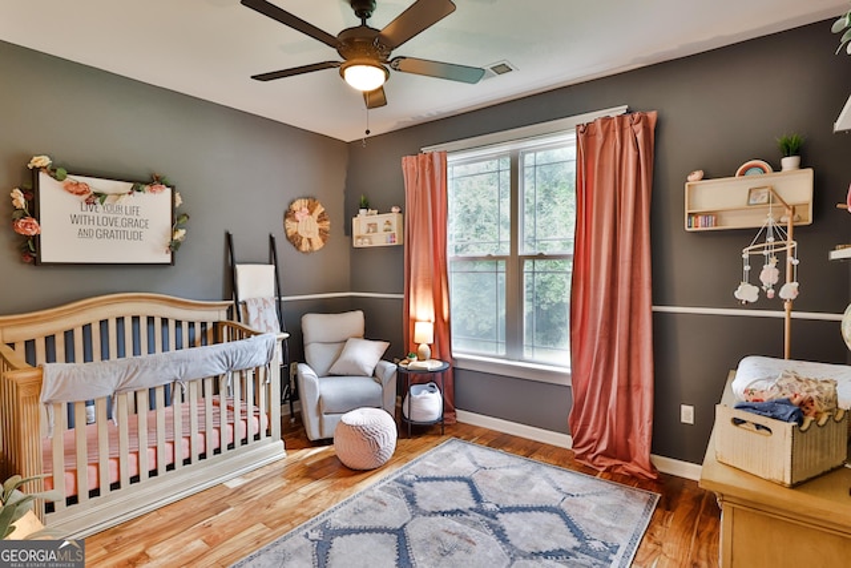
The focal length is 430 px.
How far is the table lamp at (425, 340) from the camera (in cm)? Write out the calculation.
Edges: (424, 320), (424, 360)
Physical span ~ 33.4 cm
Span in pixels = 360 - 320 = 40 px
Depth = focal length * physical span / span in pixels = 430 * 33.4 / 40 = 359.1 cm
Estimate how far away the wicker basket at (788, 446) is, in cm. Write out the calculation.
Edges: (712, 442), (847, 447)
Physical span ~ 32.7 cm
Span in pixels = sqrt((847 - 712)**2 + (447 - 442)**2) = 135 px
Depth = focal length * physical span / span in pixels = 430 * 32.7 / 135 = 104.2 cm
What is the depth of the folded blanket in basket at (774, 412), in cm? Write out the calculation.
Edges: (737, 403), (803, 419)
Physical span ~ 17.1 cm
Span in pixels = sqrt((803 - 737)**2 + (419 - 403)**2) = 68 px
Depth = focal length * physical span / span in pixels = 430 * 17.1 / 68 = 108.1 cm
